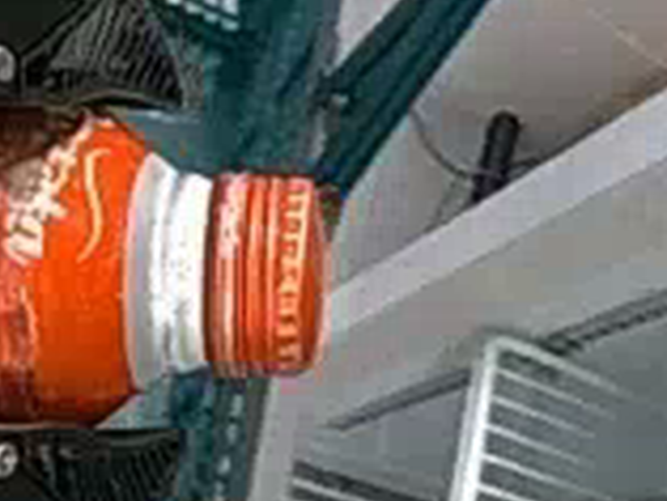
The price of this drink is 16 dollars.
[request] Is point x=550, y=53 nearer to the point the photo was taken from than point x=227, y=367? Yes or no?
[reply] no
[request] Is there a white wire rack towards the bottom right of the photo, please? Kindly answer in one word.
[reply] Yes
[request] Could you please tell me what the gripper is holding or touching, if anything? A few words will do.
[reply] A bottle with an orange label
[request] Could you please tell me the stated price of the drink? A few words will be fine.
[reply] 16 dollars
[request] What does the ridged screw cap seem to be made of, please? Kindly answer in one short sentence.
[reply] It seems to be made of plastic.
